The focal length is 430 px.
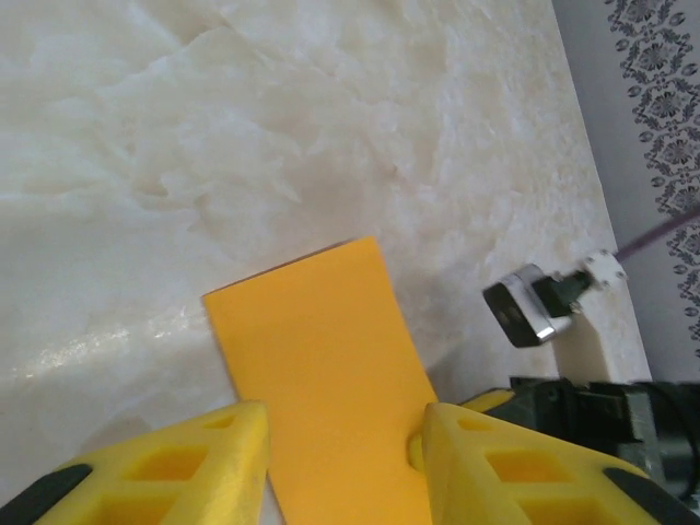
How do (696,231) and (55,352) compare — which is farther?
(696,231)

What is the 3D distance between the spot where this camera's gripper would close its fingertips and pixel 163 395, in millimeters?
109

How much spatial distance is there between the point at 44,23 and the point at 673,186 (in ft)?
2.098

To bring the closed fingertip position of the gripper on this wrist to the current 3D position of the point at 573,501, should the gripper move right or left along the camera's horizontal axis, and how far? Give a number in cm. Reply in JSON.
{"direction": "right", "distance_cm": 3.1}

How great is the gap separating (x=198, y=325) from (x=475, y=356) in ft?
0.677

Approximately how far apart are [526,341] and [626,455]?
68 millimetres

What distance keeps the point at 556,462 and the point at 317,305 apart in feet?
0.525

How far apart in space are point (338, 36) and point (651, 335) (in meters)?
0.593

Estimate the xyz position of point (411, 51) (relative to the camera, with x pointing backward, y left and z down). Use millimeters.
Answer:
(-316, -51, -158)

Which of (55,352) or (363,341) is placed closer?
(55,352)

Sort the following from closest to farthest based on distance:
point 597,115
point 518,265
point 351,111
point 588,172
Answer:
point 351,111 < point 518,265 < point 588,172 < point 597,115

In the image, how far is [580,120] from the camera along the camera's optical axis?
0.523 metres

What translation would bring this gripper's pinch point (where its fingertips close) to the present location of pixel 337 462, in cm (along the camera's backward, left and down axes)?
(-11.8, 0.3, 6.2)

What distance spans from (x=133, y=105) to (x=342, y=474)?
0.640 feet

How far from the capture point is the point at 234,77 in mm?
215

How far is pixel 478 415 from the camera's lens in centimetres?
8.4

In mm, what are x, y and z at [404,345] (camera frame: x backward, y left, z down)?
(-244, -35, 45)

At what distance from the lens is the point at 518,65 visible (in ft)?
1.423

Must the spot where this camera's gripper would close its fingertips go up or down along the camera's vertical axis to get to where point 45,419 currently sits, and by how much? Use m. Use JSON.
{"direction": "down", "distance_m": 0.019}

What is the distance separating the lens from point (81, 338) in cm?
15.7

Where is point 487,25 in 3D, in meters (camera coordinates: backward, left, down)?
(-0.402, -0.136, -0.227)

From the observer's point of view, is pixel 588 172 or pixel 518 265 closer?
pixel 518 265

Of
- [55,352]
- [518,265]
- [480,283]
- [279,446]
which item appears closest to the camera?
[55,352]

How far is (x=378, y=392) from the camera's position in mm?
229

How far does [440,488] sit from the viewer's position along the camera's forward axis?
80 mm

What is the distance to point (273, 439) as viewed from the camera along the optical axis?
0.197 m

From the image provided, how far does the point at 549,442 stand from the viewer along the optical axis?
0.072 metres
